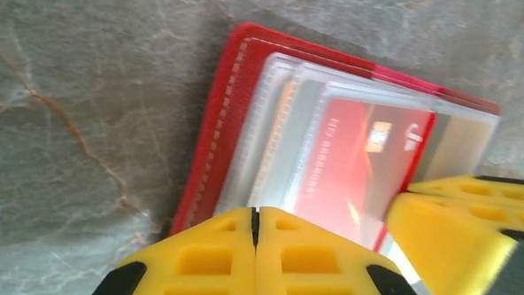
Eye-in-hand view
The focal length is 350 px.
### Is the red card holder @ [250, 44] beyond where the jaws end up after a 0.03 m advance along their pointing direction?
no

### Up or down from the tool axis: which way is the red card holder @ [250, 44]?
up

